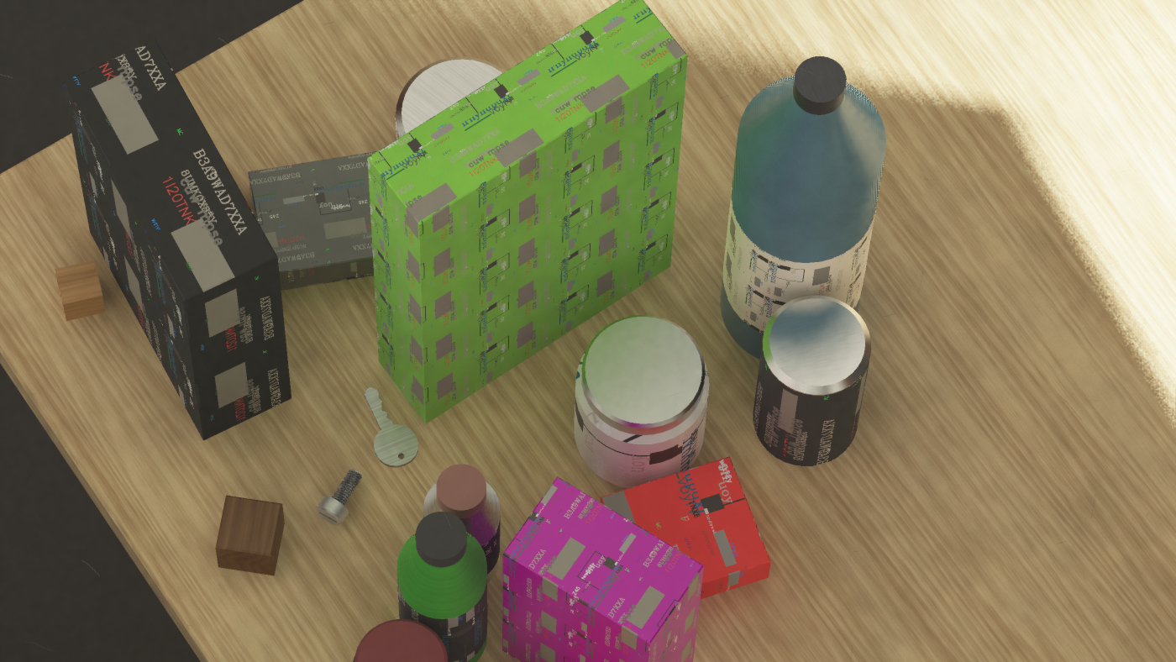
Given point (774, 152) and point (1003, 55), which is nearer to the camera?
point (774, 152)

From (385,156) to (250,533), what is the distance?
0.30 meters

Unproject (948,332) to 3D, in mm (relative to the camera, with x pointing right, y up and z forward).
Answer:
(229, -1, 2975)

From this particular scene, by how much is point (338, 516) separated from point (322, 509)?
0.035ft

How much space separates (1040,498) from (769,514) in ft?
0.56

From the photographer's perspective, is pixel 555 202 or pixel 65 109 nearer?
pixel 555 202

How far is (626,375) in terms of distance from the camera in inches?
112.25

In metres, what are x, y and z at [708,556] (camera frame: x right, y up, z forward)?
(0.074, -0.138, 2.879)

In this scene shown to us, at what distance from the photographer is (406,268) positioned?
2.76m

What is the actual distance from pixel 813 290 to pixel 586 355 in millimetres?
144

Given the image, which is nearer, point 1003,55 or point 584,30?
point 584,30

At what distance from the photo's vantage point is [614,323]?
2866mm

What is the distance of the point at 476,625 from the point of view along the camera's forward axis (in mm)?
2820

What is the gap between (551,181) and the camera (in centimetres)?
274.7

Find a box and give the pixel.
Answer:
(527,206)

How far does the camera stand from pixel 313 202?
2.97 m

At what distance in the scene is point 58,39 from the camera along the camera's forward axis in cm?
378.6

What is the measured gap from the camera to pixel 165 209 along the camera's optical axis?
108.86 inches
